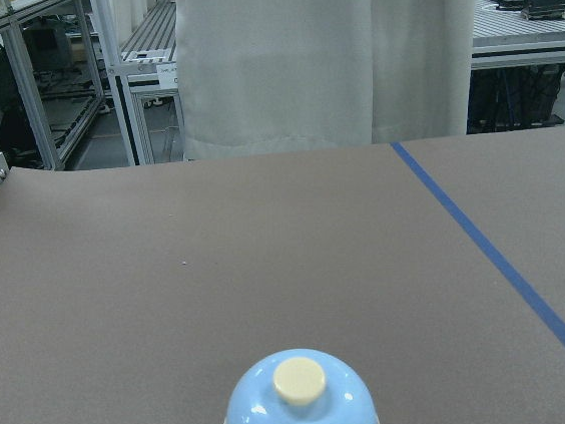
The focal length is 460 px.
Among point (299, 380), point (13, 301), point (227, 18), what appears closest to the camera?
point (299, 380)

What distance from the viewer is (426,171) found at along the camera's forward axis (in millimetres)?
415

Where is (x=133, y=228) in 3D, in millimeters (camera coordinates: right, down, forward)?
(-114, 12, 357)

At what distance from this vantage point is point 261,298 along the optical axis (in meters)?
0.28

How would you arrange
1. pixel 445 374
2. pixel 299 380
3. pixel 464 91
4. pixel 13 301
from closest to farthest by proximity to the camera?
pixel 299 380 < pixel 445 374 < pixel 13 301 < pixel 464 91

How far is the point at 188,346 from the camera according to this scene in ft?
0.82

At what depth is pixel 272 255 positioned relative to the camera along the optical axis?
0.32 m

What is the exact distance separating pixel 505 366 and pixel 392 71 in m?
0.89

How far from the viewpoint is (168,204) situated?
385 mm

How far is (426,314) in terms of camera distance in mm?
263

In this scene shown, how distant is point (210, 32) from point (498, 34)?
25.29 inches

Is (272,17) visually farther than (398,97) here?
No

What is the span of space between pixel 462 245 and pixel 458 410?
0.446 ft

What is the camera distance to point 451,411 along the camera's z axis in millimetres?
209

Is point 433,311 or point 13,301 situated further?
point 13,301

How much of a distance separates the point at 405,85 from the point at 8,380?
38.48 inches

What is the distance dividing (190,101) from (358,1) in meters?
0.39

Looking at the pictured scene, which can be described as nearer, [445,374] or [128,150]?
[445,374]

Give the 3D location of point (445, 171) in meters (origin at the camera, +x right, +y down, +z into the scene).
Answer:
(0.144, -0.036, 0.413)

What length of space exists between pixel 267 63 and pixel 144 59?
26.1 centimetres

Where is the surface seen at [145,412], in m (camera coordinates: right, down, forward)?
(-0.064, 0.094, 0.217)

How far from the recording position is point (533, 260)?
0.985ft

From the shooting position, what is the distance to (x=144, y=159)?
1.06 meters
